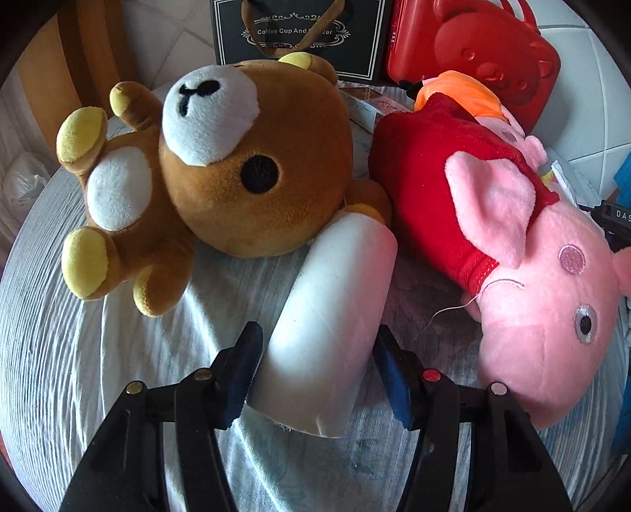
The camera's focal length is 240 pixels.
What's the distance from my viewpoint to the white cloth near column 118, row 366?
That's 4.9 in.

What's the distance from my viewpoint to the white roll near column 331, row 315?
That's 3.8 in.

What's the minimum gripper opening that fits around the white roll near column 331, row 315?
Around 1.7 in, I'd say.

